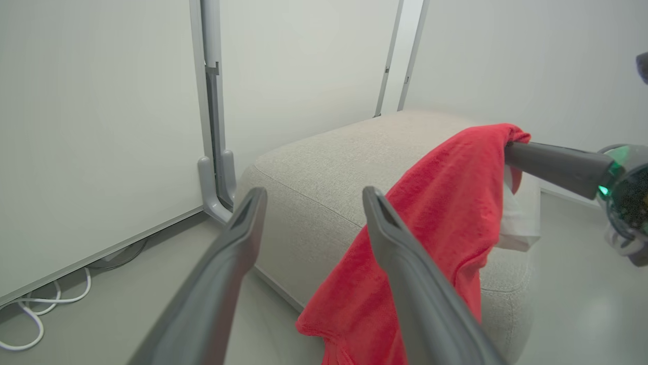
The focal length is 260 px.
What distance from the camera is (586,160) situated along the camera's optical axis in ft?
0.451

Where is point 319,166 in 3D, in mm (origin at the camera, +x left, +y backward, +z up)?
(8, -501, 32)

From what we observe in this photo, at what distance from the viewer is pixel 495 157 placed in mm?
161

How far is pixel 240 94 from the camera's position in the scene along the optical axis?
76.3 centimetres

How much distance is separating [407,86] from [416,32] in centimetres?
26.3

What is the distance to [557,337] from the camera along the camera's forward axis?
60.4 cm

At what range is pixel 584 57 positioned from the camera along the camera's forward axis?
0.867 m

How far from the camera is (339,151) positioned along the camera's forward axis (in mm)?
561

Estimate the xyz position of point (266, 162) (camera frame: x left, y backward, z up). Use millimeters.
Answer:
(121, -536, 42)

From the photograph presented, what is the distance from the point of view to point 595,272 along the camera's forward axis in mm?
819

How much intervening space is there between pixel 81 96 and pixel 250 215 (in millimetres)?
617

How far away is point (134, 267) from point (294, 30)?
852mm

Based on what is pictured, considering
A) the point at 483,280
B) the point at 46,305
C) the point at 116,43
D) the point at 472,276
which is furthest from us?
the point at 46,305

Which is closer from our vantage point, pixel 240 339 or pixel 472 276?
pixel 472 276

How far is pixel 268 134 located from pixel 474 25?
100.1 cm

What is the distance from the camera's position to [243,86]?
2.483 feet

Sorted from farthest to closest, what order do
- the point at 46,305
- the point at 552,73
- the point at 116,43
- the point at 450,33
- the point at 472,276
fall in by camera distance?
the point at 450,33, the point at 552,73, the point at 46,305, the point at 116,43, the point at 472,276

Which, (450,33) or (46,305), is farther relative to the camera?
(450,33)

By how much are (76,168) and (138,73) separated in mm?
240

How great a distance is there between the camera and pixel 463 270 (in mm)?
158

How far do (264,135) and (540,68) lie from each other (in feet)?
3.618

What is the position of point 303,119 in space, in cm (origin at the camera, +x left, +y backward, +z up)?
(8.3, -104.5, 26.2)
